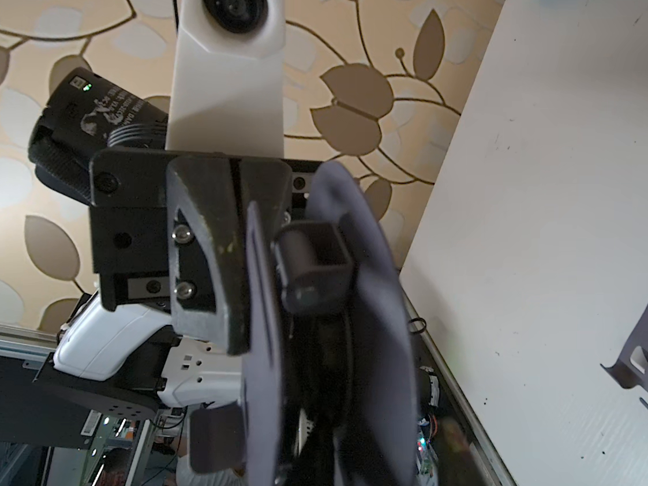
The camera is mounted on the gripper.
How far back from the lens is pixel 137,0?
0.644 meters
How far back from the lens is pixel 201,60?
0.165 meters
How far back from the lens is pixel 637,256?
0.287 meters
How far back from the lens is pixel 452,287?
0.566 meters
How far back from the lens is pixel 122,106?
0.253 meters
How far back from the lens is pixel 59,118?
0.237 meters
